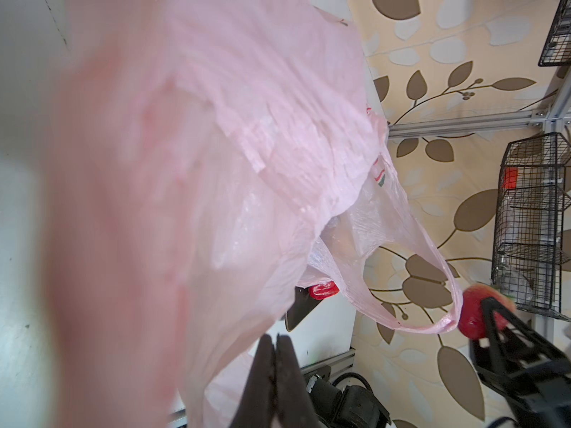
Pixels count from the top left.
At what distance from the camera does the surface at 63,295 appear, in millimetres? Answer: 171 millimetres
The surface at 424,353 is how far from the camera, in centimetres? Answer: 68.0 centimetres
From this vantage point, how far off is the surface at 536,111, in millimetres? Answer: 666 millimetres
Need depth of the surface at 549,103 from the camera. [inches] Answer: 25.1 inches
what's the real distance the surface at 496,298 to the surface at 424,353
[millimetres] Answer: 462 millimetres
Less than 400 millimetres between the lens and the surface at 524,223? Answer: no
